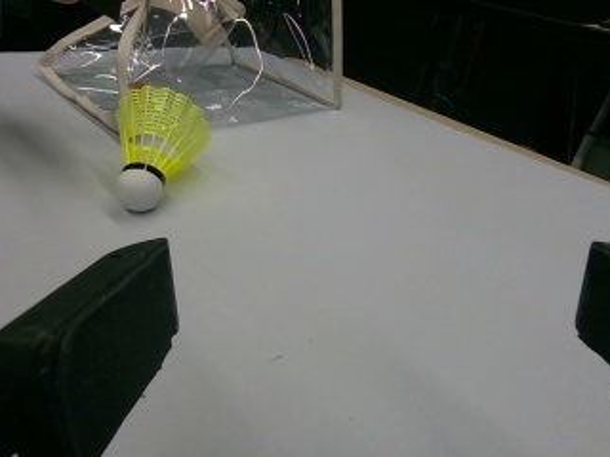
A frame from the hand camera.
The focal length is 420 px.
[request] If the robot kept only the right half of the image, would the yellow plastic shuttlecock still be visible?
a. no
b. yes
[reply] a.
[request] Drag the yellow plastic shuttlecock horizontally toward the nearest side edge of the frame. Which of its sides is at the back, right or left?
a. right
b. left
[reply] a.
